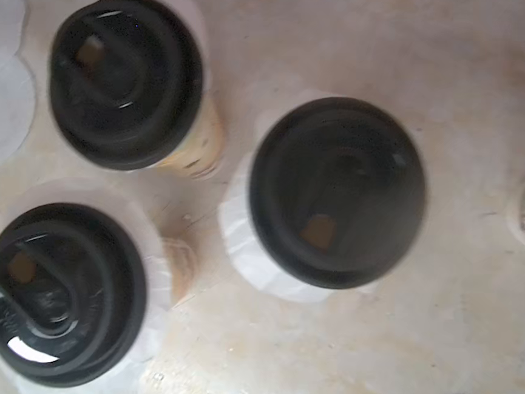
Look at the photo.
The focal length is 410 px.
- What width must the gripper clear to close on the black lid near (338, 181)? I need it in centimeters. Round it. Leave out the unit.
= 8
